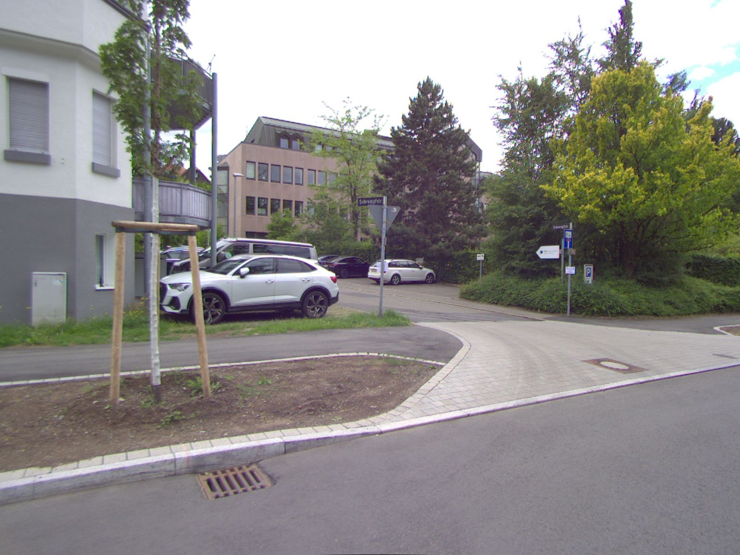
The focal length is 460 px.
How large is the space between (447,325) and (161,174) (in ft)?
28.4

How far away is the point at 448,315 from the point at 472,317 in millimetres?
760

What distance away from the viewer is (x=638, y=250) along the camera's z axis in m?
18.3

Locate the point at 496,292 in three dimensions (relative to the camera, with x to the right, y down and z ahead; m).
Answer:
(5.13, 0.57, 18.43)

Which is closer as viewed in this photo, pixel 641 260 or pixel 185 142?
pixel 185 142

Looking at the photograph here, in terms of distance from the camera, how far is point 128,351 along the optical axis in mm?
6833

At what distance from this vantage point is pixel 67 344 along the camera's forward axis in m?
7.20

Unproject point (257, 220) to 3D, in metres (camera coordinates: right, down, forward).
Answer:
(-12.19, -5.87, 49.60)

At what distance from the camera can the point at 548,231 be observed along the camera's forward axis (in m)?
18.4

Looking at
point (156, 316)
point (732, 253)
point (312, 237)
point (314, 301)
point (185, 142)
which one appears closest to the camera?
point (185, 142)

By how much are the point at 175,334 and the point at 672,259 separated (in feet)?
61.7

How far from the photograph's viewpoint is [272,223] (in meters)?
46.5

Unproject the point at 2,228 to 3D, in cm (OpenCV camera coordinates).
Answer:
(-685, -88, 861)

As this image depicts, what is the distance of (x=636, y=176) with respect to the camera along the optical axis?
1767 cm

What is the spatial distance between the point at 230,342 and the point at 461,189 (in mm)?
25771

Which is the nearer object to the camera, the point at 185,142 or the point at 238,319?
the point at 185,142

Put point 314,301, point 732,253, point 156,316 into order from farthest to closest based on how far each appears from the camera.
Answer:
point 732,253
point 314,301
point 156,316

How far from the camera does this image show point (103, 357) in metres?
6.37

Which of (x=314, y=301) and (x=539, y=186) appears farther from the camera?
(x=539, y=186)

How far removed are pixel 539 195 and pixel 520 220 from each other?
119 cm

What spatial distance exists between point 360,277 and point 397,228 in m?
3.79

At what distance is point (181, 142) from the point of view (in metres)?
4.89

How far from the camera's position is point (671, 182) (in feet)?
58.1
